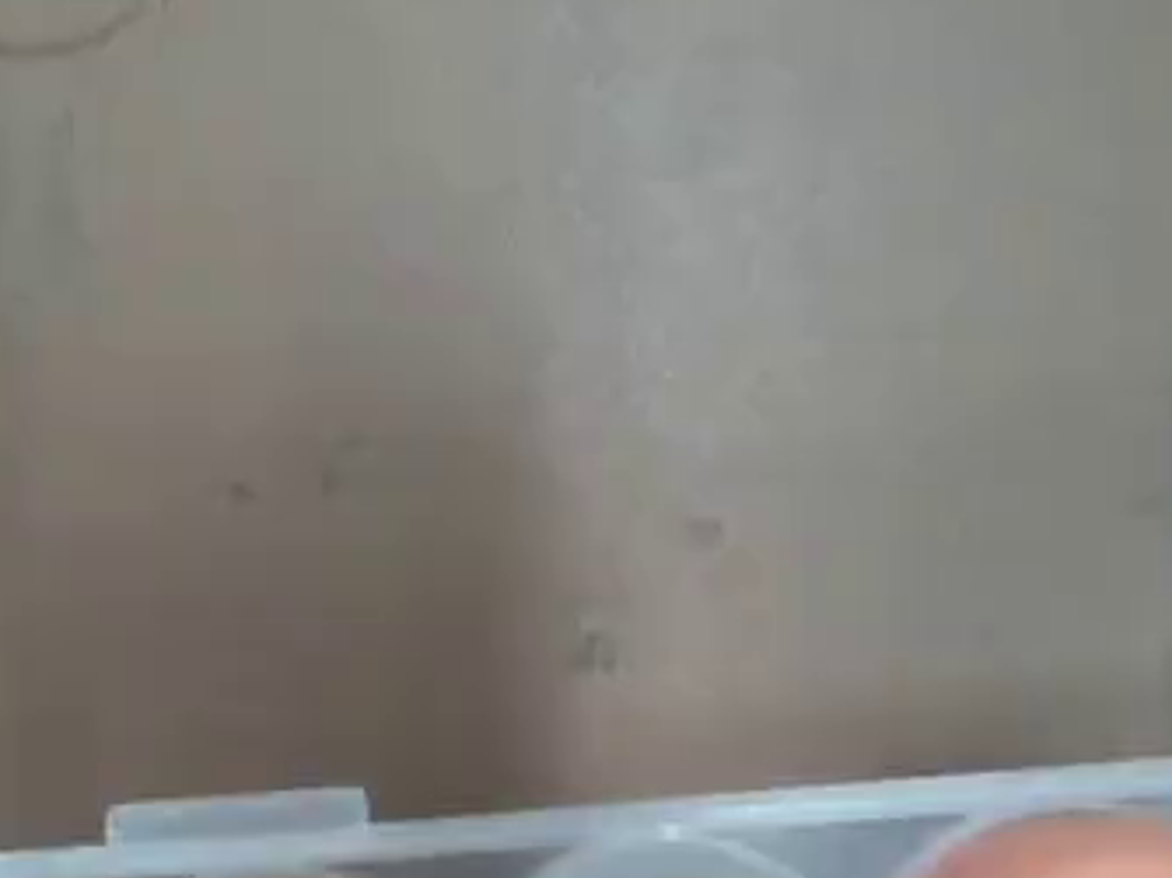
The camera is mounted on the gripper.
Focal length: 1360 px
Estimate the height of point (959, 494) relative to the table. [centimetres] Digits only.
0.0

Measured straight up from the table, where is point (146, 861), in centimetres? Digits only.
3.4

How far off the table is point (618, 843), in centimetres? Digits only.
2.8

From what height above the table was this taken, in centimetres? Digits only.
18.6

